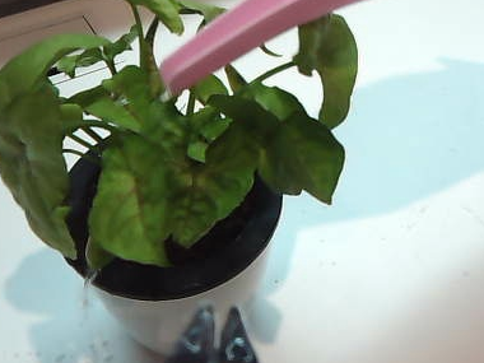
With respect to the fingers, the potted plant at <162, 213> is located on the left.
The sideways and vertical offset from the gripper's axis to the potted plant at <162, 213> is 1.6 in to the left and 3.2 in down.
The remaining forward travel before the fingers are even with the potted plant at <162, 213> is 4.8 in.
